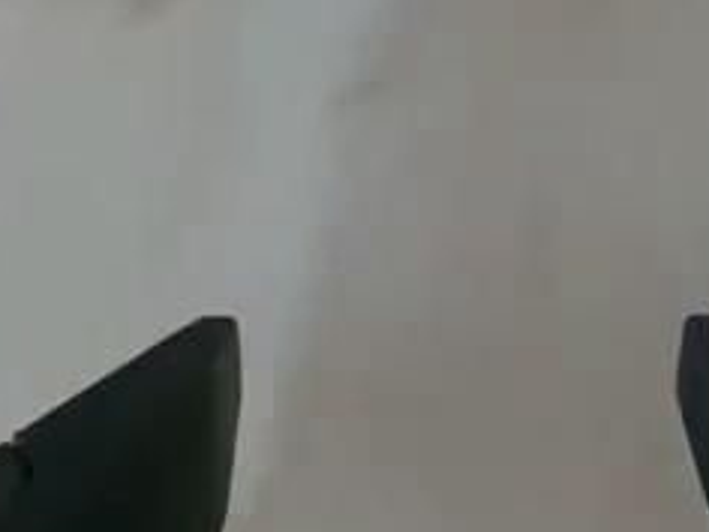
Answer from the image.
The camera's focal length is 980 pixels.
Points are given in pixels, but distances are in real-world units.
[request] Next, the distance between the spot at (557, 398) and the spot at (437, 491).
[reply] 3.1 centimeters.
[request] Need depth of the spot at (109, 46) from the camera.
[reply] 21.7 centimeters.
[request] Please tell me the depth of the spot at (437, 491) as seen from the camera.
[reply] 20.2 centimeters.
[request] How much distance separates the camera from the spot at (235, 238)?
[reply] 21.0 centimeters.
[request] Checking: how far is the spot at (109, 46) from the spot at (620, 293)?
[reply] 12.3 centimeters.
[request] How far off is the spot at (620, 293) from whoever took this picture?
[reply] 19.6 centimeters.
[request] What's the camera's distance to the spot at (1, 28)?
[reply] 22.1 centimeters.
